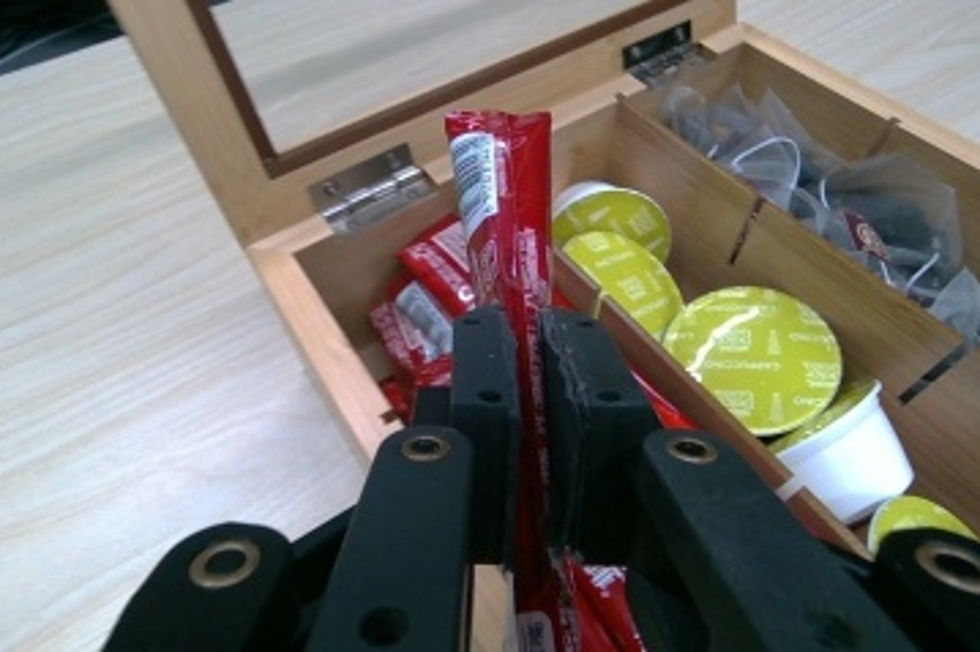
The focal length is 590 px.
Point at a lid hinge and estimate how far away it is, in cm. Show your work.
Location: (358, 197)
Endpoints: (323, 214), (418, 166)
Apparent span = sqrt((418 - 323)^2 + (214 - 166)^2) = 106 px
Physical span: about 3.7 cm
Distance = focal length * physical span / apparent span = 590 * 3.7 / 106 = 20.6 cm
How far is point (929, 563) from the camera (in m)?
0.057
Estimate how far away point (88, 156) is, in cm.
34.2
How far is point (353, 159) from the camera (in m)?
0.198
